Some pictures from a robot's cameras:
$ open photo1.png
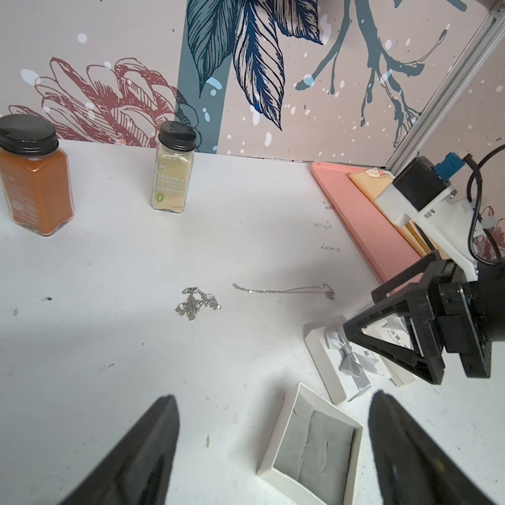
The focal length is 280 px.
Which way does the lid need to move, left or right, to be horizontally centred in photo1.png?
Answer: right
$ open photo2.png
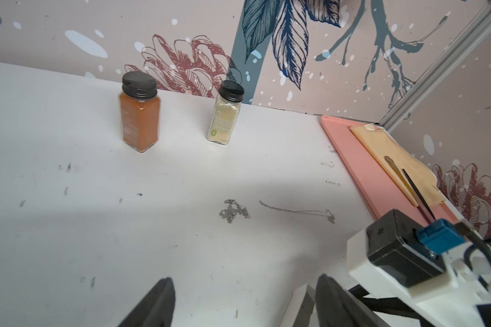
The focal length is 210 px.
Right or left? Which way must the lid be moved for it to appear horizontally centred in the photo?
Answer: right
